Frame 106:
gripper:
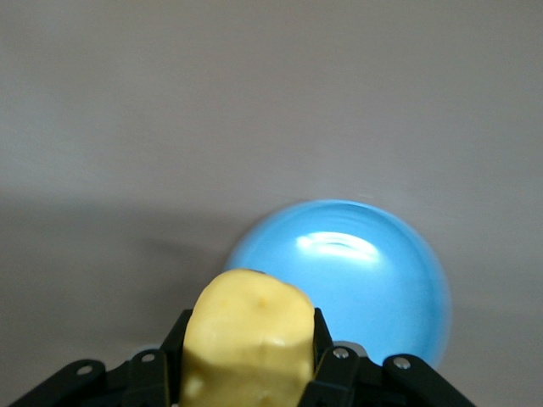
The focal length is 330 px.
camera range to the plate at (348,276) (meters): 0.306
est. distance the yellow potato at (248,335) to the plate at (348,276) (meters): 0.193
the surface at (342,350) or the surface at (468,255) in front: surface at (342,350)
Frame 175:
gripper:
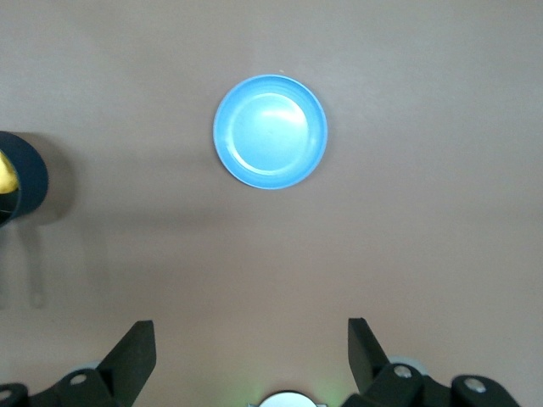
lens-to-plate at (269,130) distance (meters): 0.587
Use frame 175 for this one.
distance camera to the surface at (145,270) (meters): 0.655
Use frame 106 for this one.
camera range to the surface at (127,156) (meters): 0.316
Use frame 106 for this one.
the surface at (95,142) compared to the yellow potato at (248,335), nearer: yellow potato at (248,335)
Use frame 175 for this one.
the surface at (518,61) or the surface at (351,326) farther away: surface at (518,61)
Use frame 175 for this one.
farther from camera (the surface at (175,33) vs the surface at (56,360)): surface at (56,360)
